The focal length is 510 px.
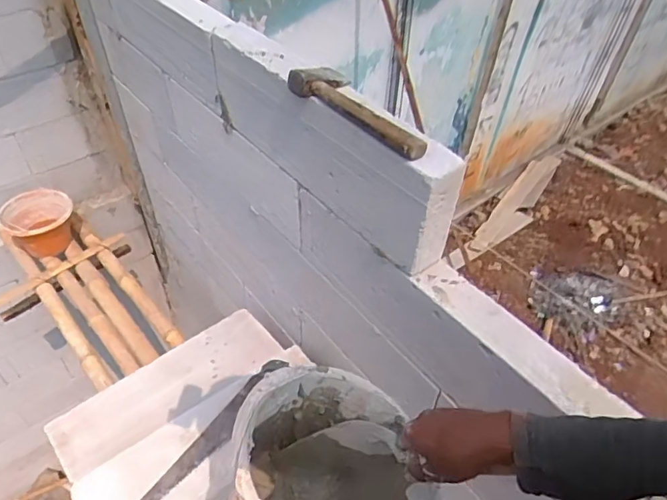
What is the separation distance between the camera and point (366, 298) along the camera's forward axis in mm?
1005

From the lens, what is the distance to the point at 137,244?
8.587 ft

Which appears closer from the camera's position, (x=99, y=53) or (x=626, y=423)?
(x=626, y=423)

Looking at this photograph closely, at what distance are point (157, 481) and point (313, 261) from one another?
0.586 metres

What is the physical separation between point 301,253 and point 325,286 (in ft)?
0.315

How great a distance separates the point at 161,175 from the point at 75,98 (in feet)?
1.847

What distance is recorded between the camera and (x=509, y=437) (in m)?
0.483

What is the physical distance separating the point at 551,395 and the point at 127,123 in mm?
1815

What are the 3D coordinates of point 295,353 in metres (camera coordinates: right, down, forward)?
(-0.102, 0.271, 1.330)

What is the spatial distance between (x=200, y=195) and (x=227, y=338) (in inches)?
19.47

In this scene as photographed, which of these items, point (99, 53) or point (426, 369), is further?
point (99, 53)

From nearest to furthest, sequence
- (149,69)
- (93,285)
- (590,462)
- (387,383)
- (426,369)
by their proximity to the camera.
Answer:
(590,462), (426,369), (387,383), (149,69), (93,285)

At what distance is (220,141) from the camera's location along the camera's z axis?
4.142ft

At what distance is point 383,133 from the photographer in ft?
2.477

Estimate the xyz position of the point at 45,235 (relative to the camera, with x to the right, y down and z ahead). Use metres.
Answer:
(-1.153, -0.060, 1.943)

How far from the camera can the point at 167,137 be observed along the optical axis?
1617mm

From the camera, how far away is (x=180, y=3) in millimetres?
1123

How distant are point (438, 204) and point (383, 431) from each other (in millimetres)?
328

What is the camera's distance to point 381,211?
32.70 inches

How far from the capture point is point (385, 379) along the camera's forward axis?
111.8cm

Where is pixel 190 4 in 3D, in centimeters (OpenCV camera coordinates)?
(-32.5, -55.8, 112.8)

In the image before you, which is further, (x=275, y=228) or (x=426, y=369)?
(x=275, y=228)

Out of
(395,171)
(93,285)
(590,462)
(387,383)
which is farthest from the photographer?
(93,285)
